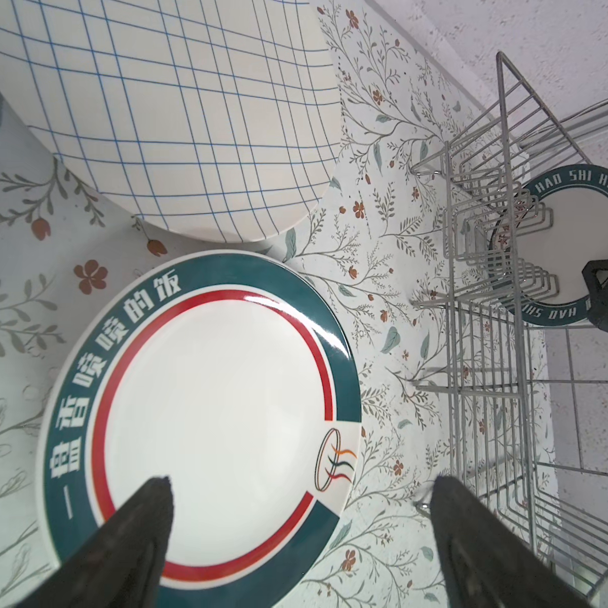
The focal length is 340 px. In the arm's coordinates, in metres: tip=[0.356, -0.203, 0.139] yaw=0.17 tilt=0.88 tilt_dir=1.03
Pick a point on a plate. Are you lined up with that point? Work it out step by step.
Plate: pixel (207, 391)
Spot straight below the gripper: (168, 426)
Offset right in the picture ≈ 0.023 m
Offset up in the picture ≈ 0.016 m
Picture right, in the arm's axes = (cos(yaw), sin(yaw)) = (cos(0.17), sin(0.17)) = (0.986, 0.169)
Picture up, in the arm's axes = (-sin(yaw), cos(yaw)) = (-0.169, 0.986)
Move = offset right × picture right + offset up × picture up = 0.023 × (0.986, 0.169) + 0.016 × (-0.169, 0.986) = (0.020, 0.020) m
New position = tip + move = (0.356, -0.203) + (0.020, 0.020) = (0.376, -0.183) m
Length of the move = √(0.020² + 0.020²) = 0.028 m
Lined up (within 0.02 m)? 0.028 ≥ 0.02, so no
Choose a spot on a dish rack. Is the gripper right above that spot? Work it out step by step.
Dish rack: pixel (488, 271)
Spot straight below the gripper: (168, 426)
Offset right in the picture ≈ 0.399 m
Offset up in the picture ≈ 0.143 m
Picture right, in the arm's axes = (cos(yaw), sin(yaw)) = (cos(0.17), sin(0.17)) = (0.986, 0.169)
Picture up, in the arm's axes = (-sin(yaw), cos(yaw)) = (-0.169, 0.986)
Move = offset right × picture right + offset up × picture up = 0.399 × (0.986, 0.169) + 0.143 × (-0.169, 0.986) = (0.369, 0.208) m
New position = tip + move = (0.356, -0.203) + (0.369, 0.208) = (0.725, 0.005) m
Length of the move = √(0.369² + 0.208²) = 0.424 m
Lined up (within 0.02 m)? 0.424 ≥ 0.02, so no
